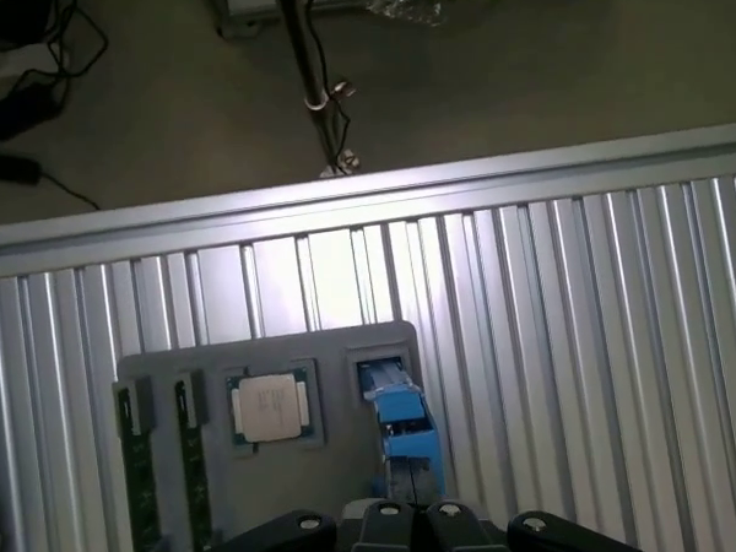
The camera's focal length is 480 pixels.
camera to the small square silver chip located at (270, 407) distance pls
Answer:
30.9 centimetres
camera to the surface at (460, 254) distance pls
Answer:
34.1 centimetres
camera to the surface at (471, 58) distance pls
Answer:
120.2 centimetres
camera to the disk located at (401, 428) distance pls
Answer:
17.8 centimetres
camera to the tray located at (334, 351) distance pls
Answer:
32.6 centimetres
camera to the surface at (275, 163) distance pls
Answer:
118.2 centimetres
